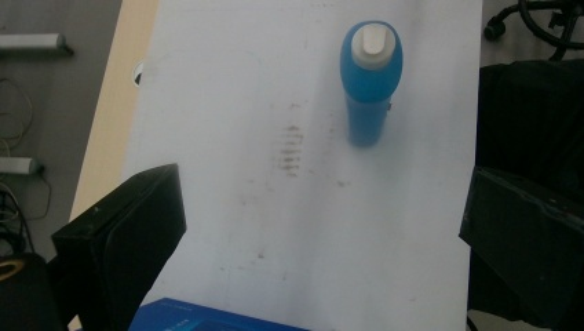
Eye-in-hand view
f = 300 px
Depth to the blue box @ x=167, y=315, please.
I'd say 35.6 cm.
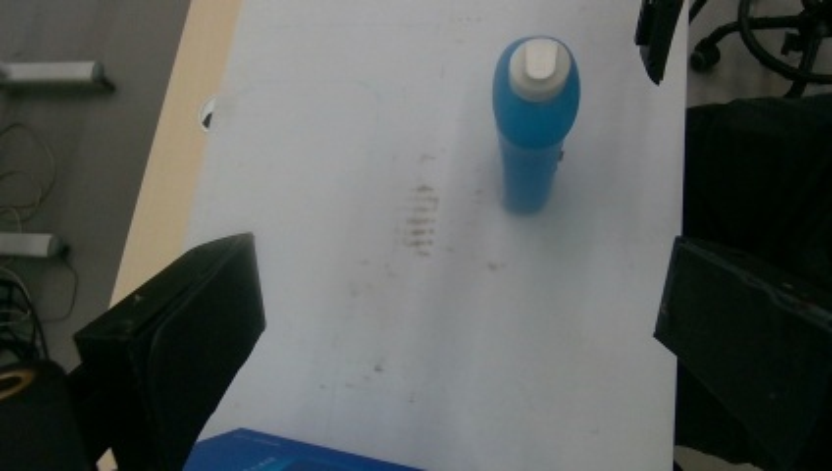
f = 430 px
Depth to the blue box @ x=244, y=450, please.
I'd say 35.9 cm.
